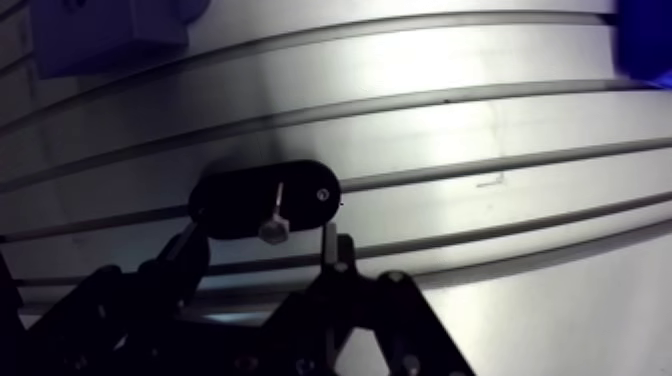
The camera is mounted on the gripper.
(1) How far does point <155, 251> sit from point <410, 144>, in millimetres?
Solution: 205 millimetres
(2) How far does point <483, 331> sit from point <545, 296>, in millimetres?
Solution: 58 millimetres
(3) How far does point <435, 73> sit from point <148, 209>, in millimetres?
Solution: 222 millimetres
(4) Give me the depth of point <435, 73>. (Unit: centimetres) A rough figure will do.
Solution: 23 centimetres
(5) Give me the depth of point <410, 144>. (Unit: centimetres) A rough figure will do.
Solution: 24 centimetres
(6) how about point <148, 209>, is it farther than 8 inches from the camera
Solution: yep
